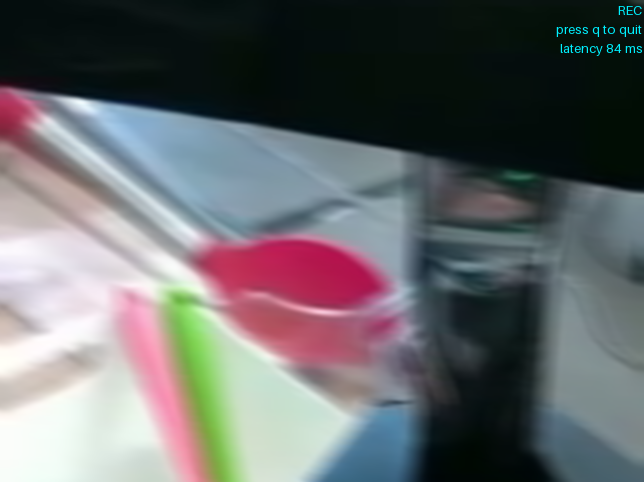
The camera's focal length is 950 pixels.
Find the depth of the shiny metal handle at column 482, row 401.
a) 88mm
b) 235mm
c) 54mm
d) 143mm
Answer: a
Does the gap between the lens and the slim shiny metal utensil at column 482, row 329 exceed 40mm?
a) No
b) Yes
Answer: b
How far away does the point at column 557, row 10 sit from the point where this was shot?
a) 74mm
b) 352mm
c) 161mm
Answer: a
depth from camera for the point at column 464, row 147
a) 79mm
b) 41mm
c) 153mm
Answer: a
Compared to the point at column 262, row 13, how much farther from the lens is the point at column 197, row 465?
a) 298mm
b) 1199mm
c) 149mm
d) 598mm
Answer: a
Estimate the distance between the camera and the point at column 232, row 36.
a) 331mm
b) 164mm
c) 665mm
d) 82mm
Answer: d
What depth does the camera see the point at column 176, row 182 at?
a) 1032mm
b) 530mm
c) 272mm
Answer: b
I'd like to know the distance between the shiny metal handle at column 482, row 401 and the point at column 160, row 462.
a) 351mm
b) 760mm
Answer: a
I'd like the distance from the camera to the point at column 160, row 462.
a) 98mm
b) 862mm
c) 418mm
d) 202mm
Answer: c
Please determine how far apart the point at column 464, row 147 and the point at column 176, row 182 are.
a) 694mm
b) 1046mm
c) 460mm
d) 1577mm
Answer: c
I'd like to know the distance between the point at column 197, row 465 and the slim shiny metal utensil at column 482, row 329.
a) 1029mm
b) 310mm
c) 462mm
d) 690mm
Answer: b
